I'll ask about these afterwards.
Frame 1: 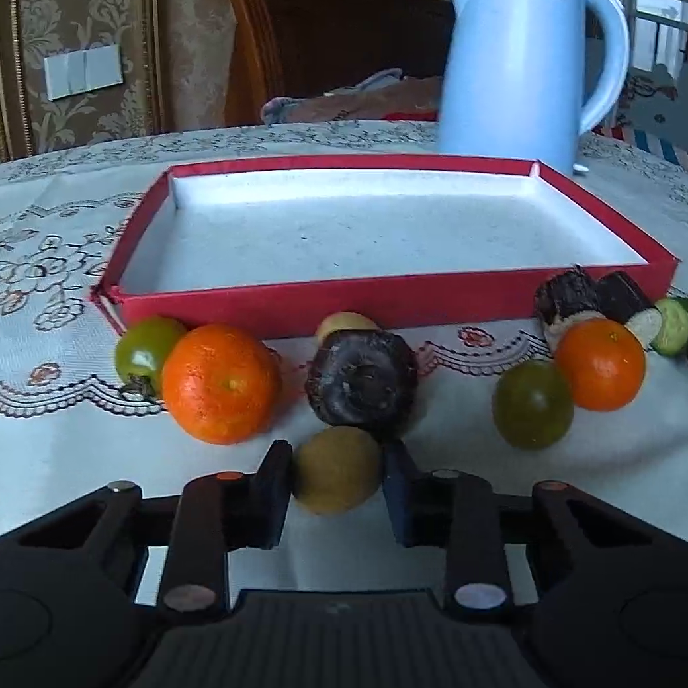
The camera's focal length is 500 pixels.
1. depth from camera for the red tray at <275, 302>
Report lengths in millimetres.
217 millimetres
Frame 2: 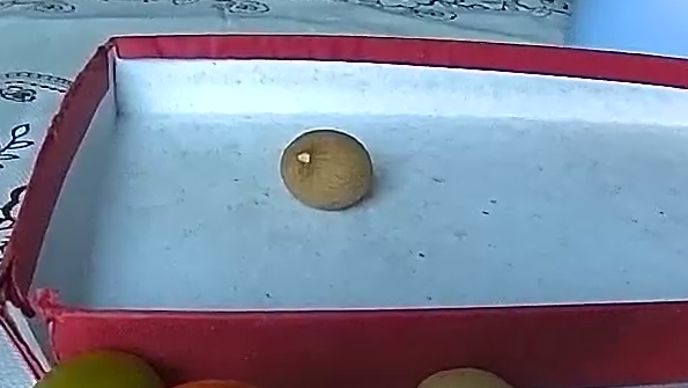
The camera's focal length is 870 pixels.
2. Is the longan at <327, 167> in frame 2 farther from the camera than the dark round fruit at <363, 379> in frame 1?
yes
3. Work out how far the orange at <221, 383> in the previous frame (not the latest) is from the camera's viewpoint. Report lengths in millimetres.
168 millimetres
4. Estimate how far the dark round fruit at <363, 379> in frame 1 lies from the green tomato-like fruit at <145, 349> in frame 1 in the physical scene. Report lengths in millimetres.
86 millimetres
